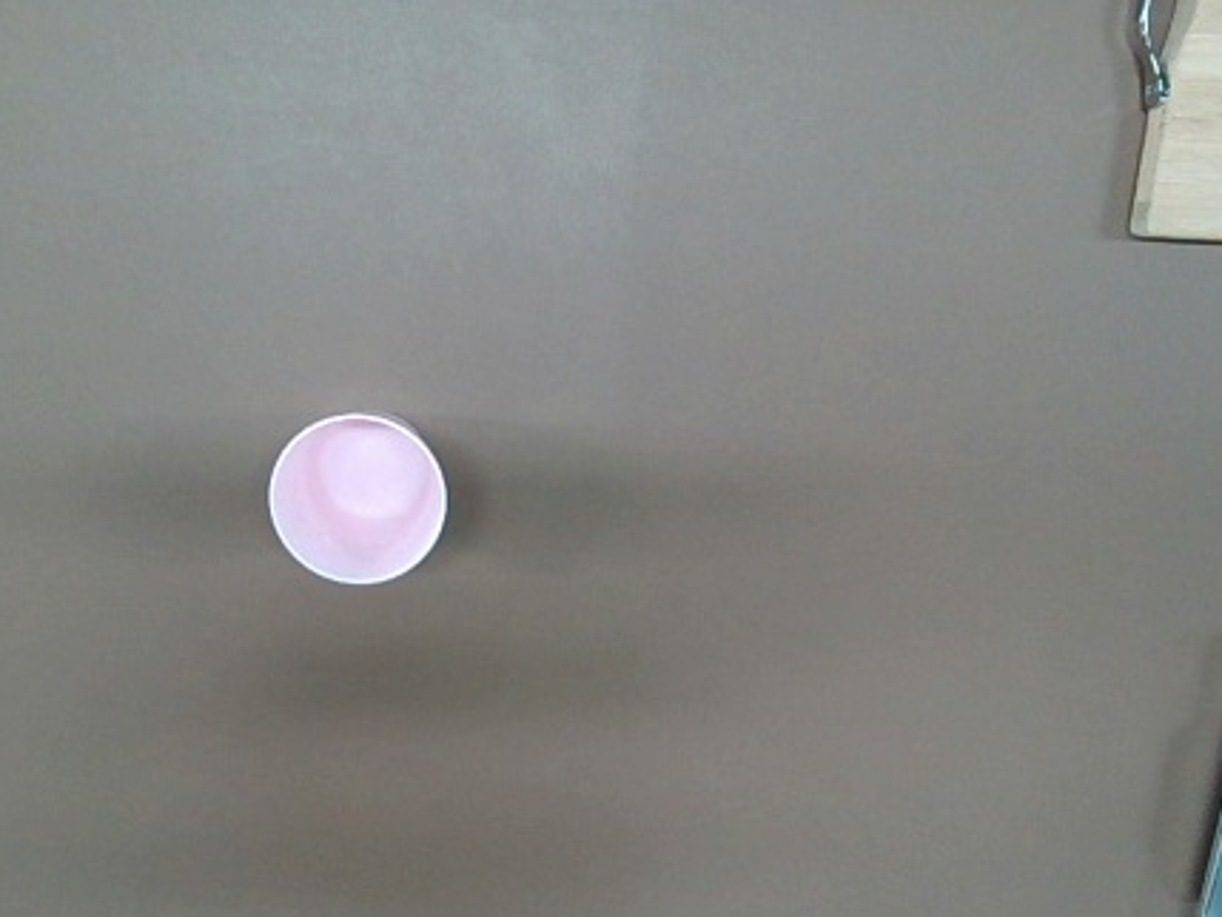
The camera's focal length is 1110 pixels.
Depth of the pink cup from the viewer?
0.555 metres.
Determine whether the pink cup is narrower than 0.05 metres. Return a boolean.
False
